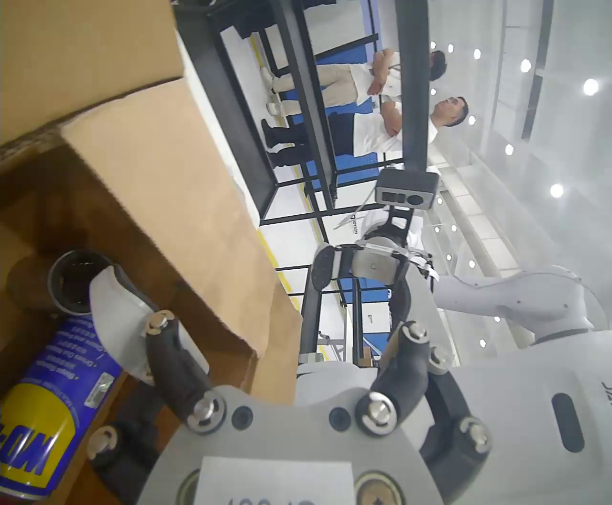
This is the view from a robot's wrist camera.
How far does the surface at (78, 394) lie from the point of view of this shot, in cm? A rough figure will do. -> 15 cm
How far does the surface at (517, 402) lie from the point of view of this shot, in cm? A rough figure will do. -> 29 cm
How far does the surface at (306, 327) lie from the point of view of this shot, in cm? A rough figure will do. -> 149 cm
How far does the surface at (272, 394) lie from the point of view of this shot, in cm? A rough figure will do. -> 24 cm
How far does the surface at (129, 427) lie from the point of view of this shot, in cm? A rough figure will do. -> 7 cm
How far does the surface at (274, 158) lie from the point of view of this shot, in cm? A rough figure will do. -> 209 cm
